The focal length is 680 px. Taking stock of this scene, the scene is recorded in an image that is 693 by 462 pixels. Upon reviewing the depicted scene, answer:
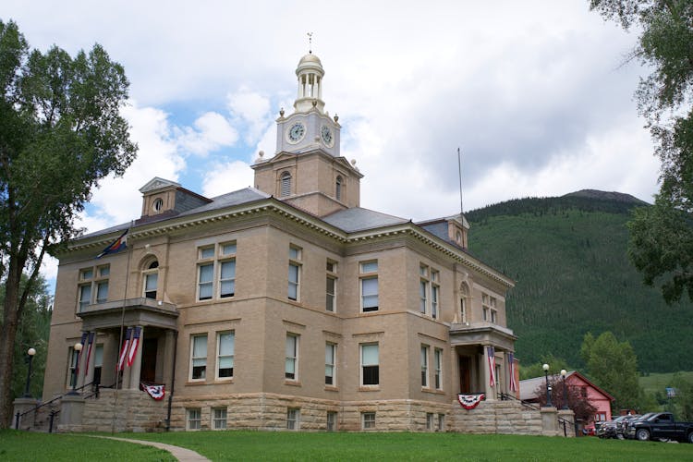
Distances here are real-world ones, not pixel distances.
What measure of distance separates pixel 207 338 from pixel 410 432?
10691mm

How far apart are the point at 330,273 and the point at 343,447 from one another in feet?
58.9

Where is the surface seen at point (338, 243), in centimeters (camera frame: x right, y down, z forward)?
(-44, 70, 3812)

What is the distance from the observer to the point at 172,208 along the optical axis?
37.2 m

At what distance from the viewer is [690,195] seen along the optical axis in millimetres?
24625

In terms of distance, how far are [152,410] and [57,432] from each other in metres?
5.04

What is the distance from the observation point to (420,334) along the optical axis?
121 feet

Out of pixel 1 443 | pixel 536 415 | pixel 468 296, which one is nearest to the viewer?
pixel 1 443

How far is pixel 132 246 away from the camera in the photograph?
37.5 metres

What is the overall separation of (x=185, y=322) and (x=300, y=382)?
6.48 metres

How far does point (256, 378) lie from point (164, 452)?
13.4 m

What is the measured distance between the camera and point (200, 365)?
3309cm

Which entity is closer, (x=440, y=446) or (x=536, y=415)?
(x=440, y=446)

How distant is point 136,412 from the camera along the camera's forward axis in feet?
102

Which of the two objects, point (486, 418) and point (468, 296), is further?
point (468, 296)

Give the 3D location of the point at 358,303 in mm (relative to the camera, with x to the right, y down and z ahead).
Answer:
(635, 3988, 37500)

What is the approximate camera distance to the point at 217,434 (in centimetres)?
2653

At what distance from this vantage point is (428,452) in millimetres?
18297

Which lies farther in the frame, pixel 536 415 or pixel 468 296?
pixel 468 296

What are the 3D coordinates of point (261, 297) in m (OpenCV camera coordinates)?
(-4.01, 3.10, 32.03)

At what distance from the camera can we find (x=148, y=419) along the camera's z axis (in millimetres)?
31453

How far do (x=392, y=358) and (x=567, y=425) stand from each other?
1144 cm

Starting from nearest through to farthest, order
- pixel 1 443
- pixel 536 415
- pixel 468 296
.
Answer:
pixel 1 443, pixel 536 415, pixel 468 296
